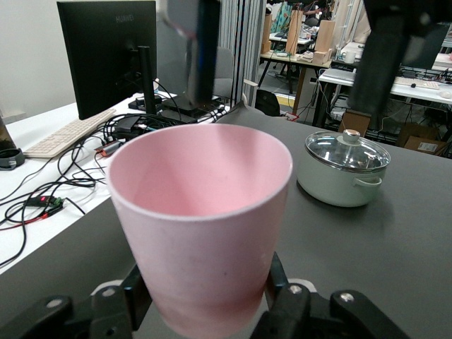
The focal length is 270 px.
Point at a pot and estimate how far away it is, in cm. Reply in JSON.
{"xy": [342, 170], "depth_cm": 71.1}
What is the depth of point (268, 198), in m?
0.085
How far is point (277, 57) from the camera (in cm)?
254.6
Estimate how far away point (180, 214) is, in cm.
15.2
